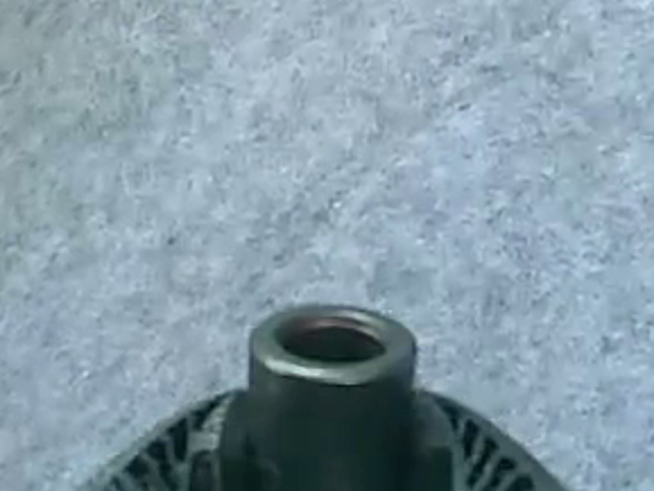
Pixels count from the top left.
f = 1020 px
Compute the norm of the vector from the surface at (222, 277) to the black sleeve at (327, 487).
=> approx 106 mm
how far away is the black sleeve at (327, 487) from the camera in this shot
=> 115 mm, roughly.
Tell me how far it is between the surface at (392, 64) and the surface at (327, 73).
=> roughly 15 mm
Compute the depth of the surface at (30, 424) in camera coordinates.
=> Its depth is about 224 mm.
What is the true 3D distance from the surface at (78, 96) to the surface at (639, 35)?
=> roughly 131 mm
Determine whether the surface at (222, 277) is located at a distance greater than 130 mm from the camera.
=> Yes
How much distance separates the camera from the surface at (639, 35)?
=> About 194 mm from the camera.
